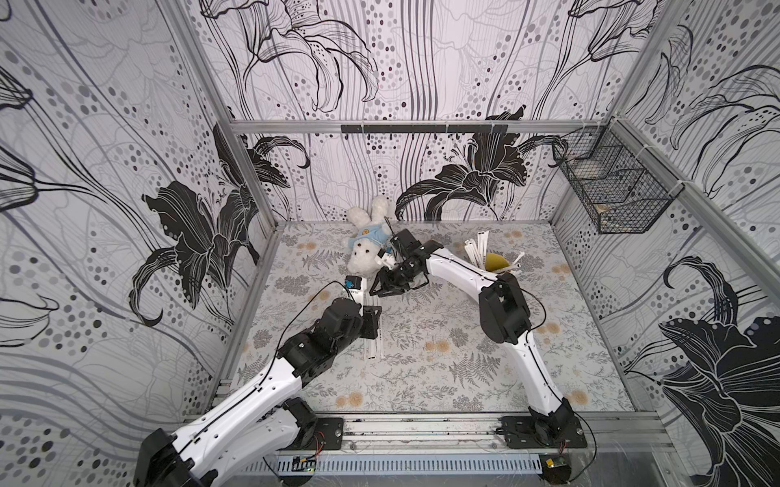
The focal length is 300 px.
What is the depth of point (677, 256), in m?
0.728
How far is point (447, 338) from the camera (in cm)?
91.9
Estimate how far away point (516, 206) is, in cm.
123.1
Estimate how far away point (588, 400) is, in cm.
80.1
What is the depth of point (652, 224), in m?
0.763
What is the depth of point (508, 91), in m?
0.883
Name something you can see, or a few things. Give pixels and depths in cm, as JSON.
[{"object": "grey slotted cable duct", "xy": [444, 464], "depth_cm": 71.3}, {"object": "black wire basket", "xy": [617, 180], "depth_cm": 91.0}]
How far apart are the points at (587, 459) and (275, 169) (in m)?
1.248
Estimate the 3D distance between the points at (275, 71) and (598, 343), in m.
1.235
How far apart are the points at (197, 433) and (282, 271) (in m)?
0.719
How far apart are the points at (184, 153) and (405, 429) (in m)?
0.912
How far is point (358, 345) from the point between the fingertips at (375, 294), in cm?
16.1
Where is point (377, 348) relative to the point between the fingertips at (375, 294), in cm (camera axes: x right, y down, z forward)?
1.0, 15.6, -3.6
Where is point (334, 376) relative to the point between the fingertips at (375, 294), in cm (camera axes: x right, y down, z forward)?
-11.0, 22.5, -7.7
